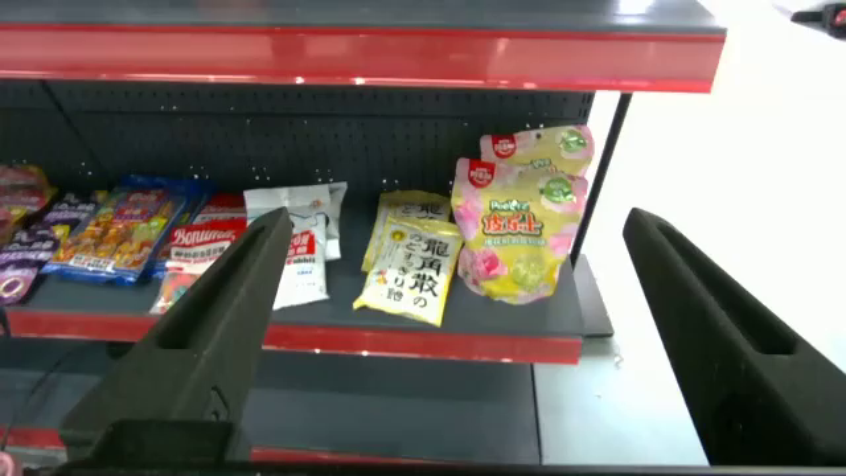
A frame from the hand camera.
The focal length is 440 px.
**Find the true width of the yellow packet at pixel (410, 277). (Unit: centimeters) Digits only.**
12.1

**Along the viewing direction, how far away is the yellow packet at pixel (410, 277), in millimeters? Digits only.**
665

